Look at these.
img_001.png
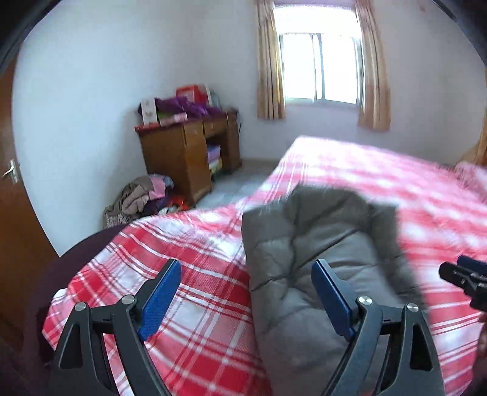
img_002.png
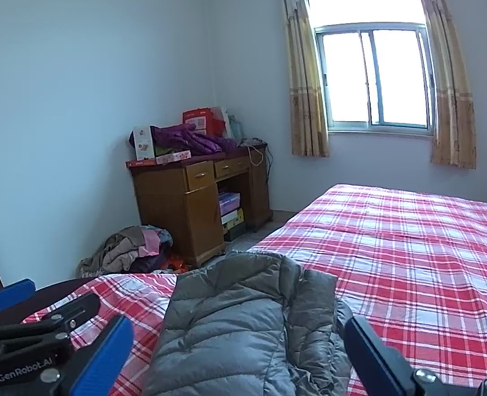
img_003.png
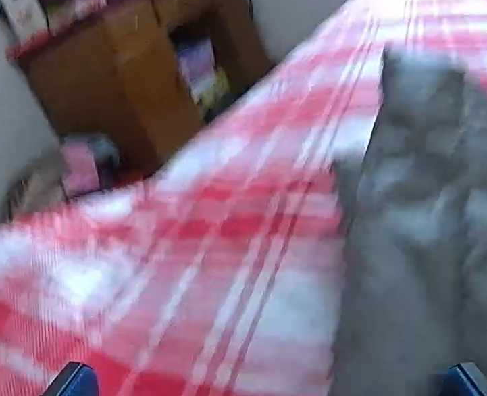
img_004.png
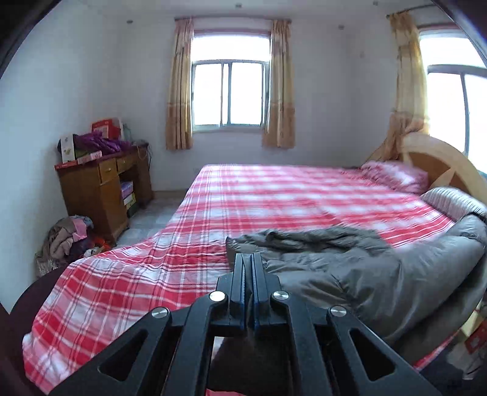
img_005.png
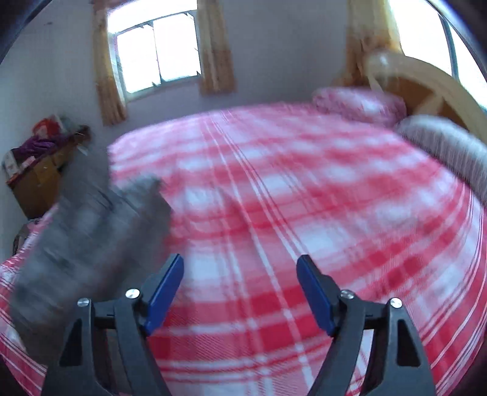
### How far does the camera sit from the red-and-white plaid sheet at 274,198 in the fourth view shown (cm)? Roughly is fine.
88

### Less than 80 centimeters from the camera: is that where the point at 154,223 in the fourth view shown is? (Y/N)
N

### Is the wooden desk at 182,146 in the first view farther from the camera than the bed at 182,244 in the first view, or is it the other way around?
wooden desk

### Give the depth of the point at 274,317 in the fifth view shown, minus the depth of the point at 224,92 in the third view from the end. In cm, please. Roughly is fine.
-198

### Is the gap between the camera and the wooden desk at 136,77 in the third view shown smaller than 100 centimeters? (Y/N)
N

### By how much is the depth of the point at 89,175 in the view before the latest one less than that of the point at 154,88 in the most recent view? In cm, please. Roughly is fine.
52

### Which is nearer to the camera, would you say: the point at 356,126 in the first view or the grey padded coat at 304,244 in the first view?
grey padded coat at 304,244 in the first view

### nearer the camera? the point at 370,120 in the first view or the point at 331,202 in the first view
point at 331,202 in the first view

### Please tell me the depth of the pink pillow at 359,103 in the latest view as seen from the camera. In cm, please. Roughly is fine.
74

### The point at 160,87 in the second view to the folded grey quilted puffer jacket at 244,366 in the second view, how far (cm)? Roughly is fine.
240

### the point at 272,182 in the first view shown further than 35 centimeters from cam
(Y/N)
Y

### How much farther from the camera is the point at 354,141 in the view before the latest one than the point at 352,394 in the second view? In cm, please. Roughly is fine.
201

